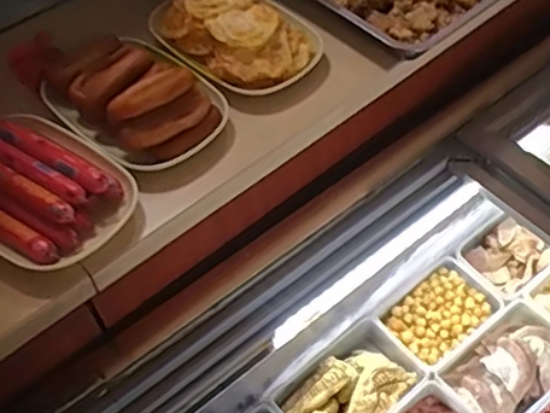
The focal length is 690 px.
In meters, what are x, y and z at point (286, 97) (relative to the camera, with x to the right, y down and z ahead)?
(0.013, -0.123, 0.780)

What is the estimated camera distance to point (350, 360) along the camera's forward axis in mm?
904

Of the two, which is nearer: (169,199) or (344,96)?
(169,199)

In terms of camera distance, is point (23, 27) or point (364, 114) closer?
point (364, 114)

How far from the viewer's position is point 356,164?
0.87m

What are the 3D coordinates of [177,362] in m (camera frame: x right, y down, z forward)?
(-0.102, 0.165, 0.733)

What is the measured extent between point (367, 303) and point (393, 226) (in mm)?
127

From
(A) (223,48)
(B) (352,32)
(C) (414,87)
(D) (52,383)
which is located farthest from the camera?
(B) (352,32)

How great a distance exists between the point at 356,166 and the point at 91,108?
1.066 feet

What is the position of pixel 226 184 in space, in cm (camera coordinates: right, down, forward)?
(-5.0, -2.3, 72.3)

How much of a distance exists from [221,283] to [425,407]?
331mm

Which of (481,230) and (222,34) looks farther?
(481,230)

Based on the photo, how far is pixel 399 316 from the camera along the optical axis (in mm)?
965

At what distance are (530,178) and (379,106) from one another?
0.24 m

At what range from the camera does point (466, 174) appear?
86.7 centimetres

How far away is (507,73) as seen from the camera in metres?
1.01

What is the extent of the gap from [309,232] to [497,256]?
1.233 feet

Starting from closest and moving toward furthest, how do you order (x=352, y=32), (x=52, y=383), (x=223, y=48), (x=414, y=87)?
(x=52, y=383) < (x=223, y=48) < (x=414, y=87) < (x=352, y=32)

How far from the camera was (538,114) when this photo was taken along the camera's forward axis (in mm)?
957

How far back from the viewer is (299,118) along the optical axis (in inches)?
30.13

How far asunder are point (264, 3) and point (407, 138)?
0.26 meters

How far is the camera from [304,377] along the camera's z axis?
905 mm

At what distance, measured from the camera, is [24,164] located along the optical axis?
0.69 m
